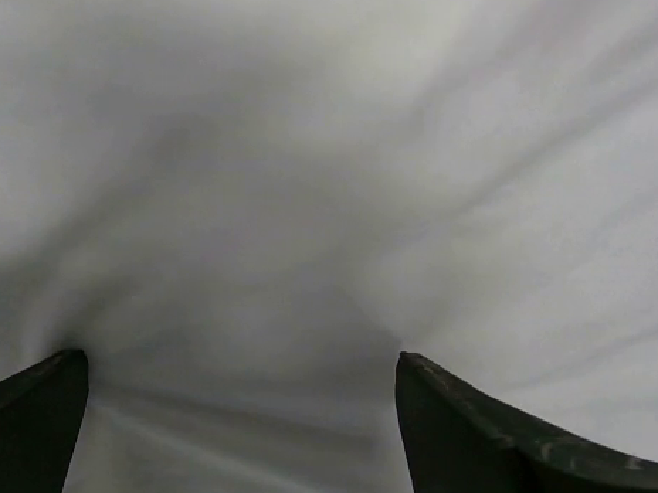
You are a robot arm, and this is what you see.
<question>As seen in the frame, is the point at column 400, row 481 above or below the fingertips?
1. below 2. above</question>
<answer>1. below</answer>
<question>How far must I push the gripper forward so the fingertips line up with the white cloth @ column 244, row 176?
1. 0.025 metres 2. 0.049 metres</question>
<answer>1. 0.025 metres</answer>
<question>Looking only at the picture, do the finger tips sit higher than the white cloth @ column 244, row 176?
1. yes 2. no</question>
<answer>2. no</answer>
